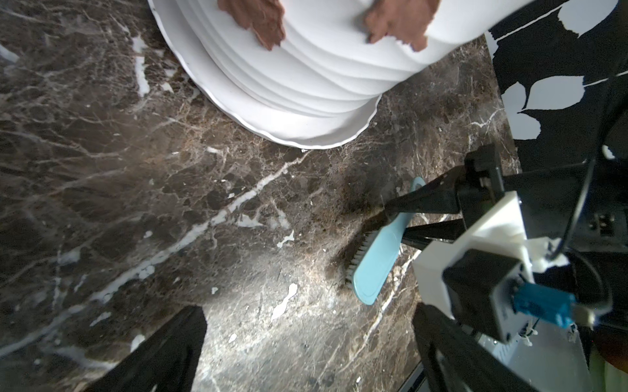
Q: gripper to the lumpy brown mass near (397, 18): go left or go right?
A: right
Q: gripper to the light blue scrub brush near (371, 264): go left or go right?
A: right
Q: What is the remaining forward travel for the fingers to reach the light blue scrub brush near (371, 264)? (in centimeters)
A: 8.3 cm
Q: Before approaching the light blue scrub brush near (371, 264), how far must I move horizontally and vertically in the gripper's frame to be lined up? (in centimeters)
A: right by 5.5 cm and down by 5.5 cm
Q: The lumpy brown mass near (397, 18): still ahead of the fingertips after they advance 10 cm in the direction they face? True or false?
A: false
